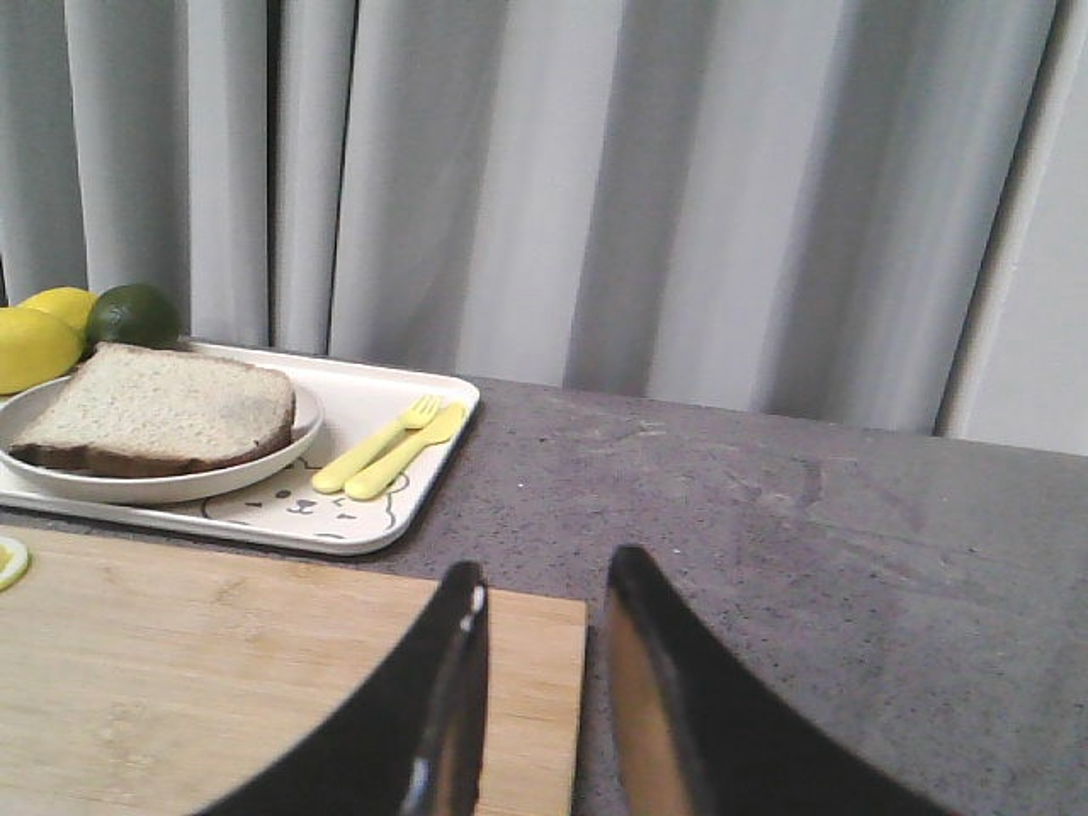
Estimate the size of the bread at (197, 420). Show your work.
Actual size ≈ 13.6 cm
Opposite edges: (56, 403), (290, 432)
Size in pixels = sqrt((290 - 56)^2 + (432 - 403)^2) = 236 px
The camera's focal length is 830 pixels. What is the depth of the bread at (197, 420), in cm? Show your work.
Depth = focal length * actual size / size in pixels = 830 * 13.6 / 236 = 47.8 cm
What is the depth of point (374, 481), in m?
0.54
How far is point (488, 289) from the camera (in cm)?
77.7
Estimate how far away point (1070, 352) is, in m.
0.67
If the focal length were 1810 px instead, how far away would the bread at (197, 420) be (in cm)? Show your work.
Depth = focal length * actual size / size in pixels = 1810 * 13.6 / 236 = 104.3 cm
